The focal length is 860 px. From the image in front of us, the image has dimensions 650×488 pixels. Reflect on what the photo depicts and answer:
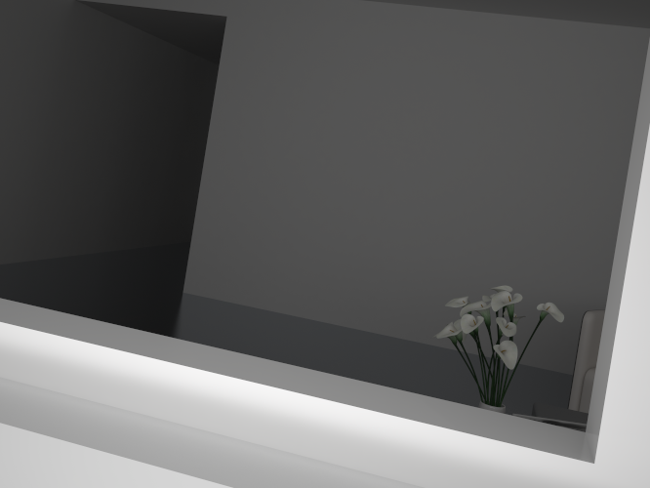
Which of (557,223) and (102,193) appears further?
(102,193)

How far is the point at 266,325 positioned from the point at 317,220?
981mm

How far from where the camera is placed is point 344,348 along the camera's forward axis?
5.84m

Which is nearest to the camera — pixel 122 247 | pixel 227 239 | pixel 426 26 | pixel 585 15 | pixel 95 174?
pixel 585 15

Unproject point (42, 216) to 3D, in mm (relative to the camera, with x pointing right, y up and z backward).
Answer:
(-2431, 235, -7256)

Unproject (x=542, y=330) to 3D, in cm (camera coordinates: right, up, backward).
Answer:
(155, -61, -637)

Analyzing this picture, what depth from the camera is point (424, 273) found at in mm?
6533

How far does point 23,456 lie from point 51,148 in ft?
20.6

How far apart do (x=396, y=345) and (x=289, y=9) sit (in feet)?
8.91

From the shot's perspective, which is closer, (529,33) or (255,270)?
(529,33)

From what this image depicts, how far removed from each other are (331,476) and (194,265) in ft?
20.3

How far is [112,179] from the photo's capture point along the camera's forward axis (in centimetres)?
841

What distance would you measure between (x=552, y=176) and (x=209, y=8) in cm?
298

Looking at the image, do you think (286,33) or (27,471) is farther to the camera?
(286,33)

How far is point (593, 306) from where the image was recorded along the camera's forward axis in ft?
20.6

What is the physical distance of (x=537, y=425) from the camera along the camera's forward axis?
3.00ft

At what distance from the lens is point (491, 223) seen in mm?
6408

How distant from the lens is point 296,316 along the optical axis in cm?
675

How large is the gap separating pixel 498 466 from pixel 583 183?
5.71 m

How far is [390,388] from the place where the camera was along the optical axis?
96 centimetres

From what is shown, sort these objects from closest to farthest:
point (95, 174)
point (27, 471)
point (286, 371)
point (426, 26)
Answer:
point (286, 371) → point (27, 471) → point (426, 26) → point (95, 174)

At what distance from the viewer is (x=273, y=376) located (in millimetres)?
920

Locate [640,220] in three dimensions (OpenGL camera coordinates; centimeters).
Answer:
(28, 2, -79)
